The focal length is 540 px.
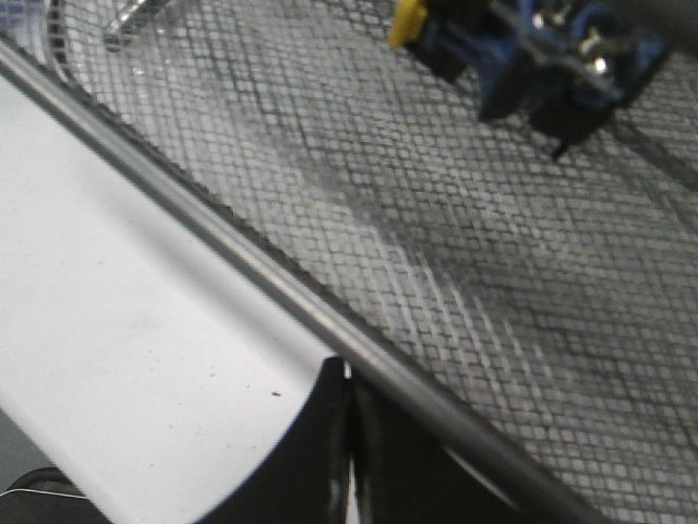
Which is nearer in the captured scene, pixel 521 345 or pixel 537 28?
pixel 537 28

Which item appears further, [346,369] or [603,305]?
[603,305]

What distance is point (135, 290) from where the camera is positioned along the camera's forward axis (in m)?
0.192

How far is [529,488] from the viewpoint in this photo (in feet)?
0.285

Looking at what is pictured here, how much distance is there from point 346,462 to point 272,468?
0.011 meters

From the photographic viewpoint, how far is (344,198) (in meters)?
0.200

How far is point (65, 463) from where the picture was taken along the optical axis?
175mm

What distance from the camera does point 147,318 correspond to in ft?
0.621

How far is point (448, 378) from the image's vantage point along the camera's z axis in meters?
0.179

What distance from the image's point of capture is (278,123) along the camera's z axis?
0.210 meters

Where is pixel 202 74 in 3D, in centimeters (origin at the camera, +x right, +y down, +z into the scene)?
(-5.7, -7.0, 21.7)

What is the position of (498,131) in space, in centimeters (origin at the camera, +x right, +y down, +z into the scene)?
(6.0, -4.6, 20.9)

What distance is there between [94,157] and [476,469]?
19.0 cm

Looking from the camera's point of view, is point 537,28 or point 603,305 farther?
point 603,305

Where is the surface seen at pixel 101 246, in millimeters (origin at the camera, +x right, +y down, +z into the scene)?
(-90, -1, 199)

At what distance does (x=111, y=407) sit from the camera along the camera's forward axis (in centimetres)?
18.0

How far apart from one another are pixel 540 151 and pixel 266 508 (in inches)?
7.06

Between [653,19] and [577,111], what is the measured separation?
0.092 feet

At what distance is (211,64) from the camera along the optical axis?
0.716 feet

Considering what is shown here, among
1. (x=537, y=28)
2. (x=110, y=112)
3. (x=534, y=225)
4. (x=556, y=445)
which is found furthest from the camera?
(x=534, y=225)

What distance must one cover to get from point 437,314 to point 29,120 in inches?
7.09

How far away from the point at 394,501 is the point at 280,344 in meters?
0.127

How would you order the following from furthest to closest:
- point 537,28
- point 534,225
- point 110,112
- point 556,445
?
point 534,225, point 556,445, point 110,112, point 537,28
